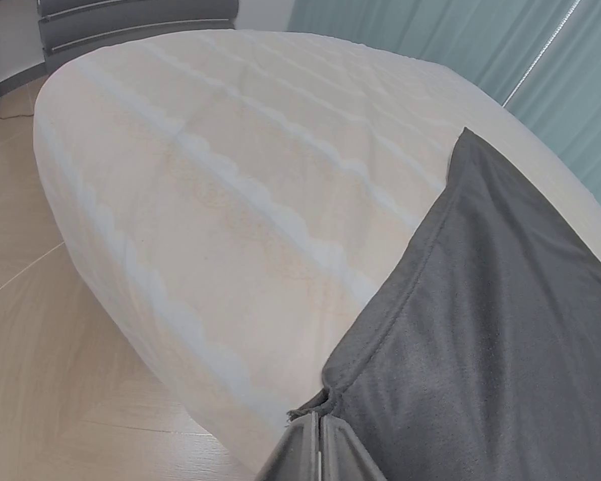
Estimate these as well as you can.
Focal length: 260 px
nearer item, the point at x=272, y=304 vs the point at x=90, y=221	The point at x=272, y=304.
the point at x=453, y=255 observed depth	16cm.
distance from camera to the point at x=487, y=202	21cm.
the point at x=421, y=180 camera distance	21cm.
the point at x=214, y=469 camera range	34cm.
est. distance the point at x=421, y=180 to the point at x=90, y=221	25cm.
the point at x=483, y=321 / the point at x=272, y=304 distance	12cm.
